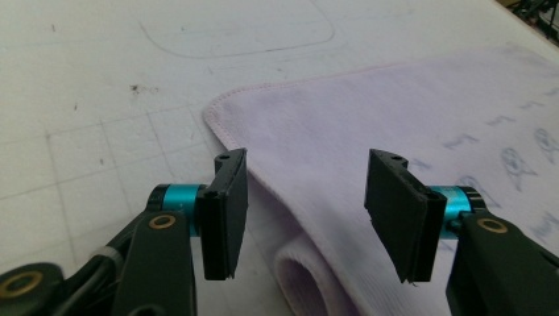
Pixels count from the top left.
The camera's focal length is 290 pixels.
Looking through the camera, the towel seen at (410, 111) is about 19.9 cm away.
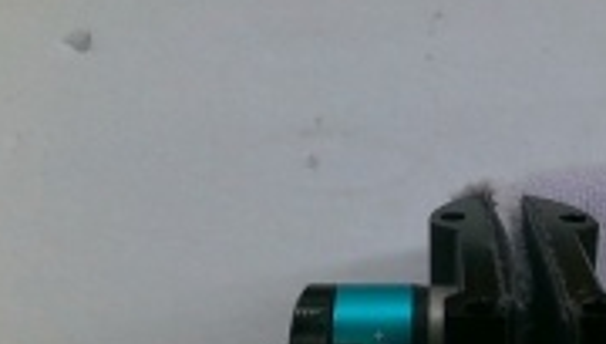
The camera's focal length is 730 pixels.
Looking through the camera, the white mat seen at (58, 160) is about 14.7 cm away.
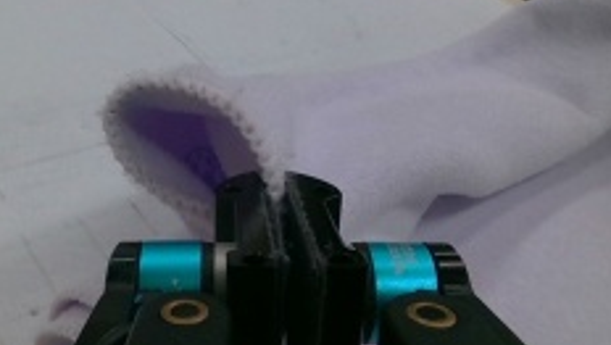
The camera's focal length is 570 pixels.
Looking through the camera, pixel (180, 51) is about 27.8 cm away.
